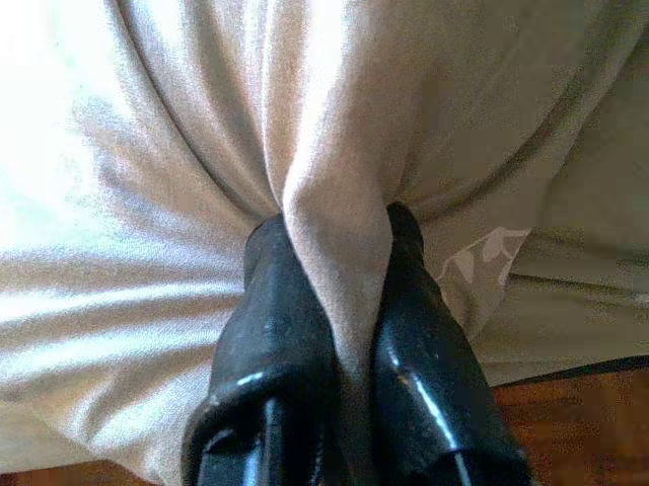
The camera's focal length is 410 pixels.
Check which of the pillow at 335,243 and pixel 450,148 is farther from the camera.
Pixel 450,148
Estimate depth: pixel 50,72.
9.3cm
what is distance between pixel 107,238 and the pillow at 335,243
6.7cm
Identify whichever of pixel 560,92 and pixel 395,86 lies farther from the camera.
Pixel 560,92
